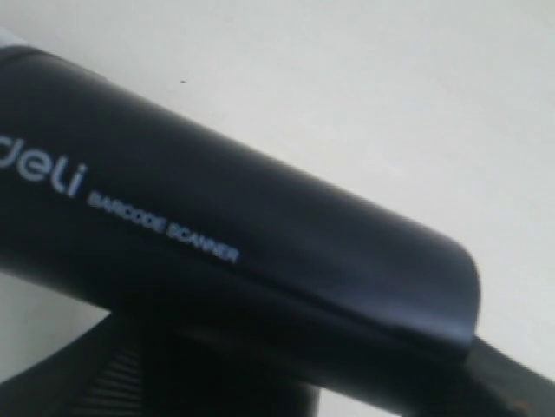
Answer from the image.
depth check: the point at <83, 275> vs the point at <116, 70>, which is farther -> The point at <116, 70>.
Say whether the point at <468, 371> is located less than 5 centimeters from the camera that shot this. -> No.
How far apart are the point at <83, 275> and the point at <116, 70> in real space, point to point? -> 16.4 centimeters.
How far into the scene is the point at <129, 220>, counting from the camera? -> 6.9 centimeters.
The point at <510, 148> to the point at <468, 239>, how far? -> 5.7 centimeters.
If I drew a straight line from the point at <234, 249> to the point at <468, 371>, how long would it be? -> 4.6 centimeters.
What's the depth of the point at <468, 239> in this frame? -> 21.5 centimeters.
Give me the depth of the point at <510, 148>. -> 23.0 centimeters.
